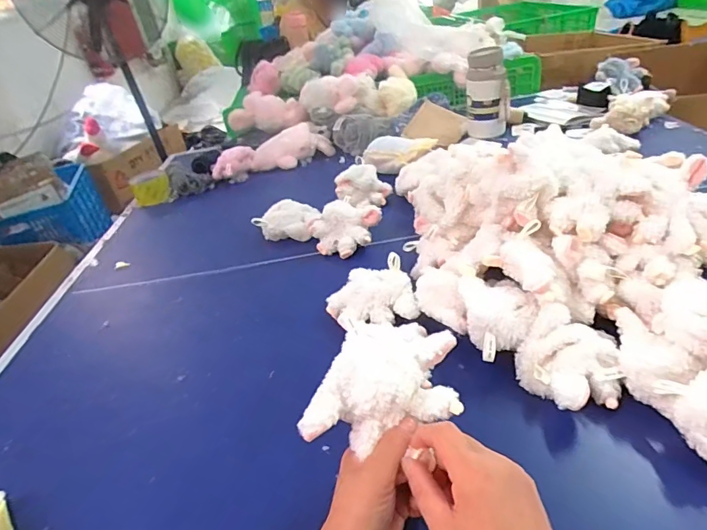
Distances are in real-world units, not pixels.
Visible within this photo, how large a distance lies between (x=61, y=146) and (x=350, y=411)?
2398mm

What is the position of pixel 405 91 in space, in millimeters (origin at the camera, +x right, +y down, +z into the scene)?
(144, -472, 1237)

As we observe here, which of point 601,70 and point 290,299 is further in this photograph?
point 601,70

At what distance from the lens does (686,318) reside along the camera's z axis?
42.4cm

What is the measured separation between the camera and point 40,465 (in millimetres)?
521

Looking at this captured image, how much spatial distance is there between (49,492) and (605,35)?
2633 mm

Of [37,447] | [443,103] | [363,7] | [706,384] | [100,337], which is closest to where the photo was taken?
[706,384]

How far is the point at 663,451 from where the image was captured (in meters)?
0.42

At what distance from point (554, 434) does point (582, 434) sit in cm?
2.7

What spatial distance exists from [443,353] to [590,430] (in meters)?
0.18

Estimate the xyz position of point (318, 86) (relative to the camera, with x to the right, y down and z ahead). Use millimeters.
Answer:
(-94, -497, 1274)

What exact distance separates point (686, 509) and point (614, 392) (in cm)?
11.2

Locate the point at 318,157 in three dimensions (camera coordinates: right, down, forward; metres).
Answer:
(-0.090, -0.283, 1.213)

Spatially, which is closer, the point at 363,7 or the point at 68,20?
the point at 363,7

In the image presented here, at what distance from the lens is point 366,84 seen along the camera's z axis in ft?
4.08

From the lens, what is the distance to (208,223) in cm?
97.4

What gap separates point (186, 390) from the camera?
1.922 feet

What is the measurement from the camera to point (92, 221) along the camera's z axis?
6.791 feet

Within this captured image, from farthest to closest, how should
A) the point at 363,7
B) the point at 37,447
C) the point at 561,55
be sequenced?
the point at 561,55 > the point at 363,7 > the point at 37,447

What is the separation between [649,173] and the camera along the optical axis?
0.54 m

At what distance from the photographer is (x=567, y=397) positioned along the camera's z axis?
1.441 ft

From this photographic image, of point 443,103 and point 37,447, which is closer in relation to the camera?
point 37,447

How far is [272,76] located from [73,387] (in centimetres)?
110.8
